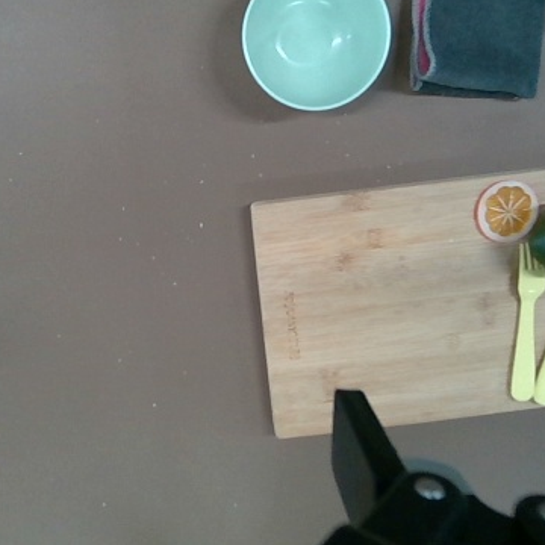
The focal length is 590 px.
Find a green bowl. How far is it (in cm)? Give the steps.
Position in the image: (317, 17)
Edge pixels: (242, 34), (389, 34)
Span in pixels = 389 - 242 = 147 px
True span: about 11.7 cm
Distance from the camera = focal length * true span / span in pixels = 590 * 11.7 / 147 = 47.0 cm
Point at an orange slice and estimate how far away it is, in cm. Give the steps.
Position in the image: (506, 214)
Edge pixels: (507, 180), (507, 241)
Span in pixels = 241 - 180 = 61 px
True span: about 5.6 cm
Distance from the camera = focal length * true span / span in pixels = 590 * 5.6 / 61 = 54.2 cm
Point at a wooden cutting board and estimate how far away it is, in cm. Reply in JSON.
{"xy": [388, 300], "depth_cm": 54.6}
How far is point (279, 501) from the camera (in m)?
0.600
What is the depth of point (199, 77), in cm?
52.5
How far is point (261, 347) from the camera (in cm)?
57.0
